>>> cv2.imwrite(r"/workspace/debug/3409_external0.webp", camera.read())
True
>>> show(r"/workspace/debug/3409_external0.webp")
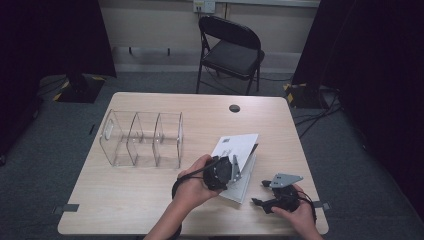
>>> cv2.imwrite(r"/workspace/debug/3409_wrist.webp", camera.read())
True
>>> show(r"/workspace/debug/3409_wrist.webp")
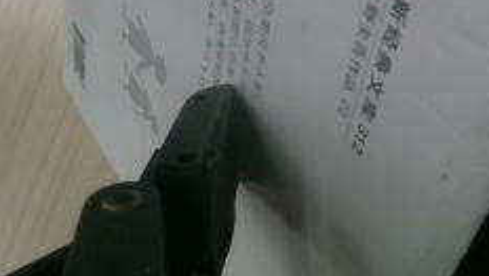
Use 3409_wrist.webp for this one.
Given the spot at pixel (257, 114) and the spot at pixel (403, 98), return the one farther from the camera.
the spot at pixel (257, 114)
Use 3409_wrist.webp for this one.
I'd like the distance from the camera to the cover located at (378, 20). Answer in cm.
6.6 centimeters
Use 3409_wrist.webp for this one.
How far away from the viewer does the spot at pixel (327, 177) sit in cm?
8.5 centimeters
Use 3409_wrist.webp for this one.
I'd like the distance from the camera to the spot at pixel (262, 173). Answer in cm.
10.4 centimeters
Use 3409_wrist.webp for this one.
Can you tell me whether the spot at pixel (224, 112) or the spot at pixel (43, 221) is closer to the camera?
the spot at pixel (224, 112)
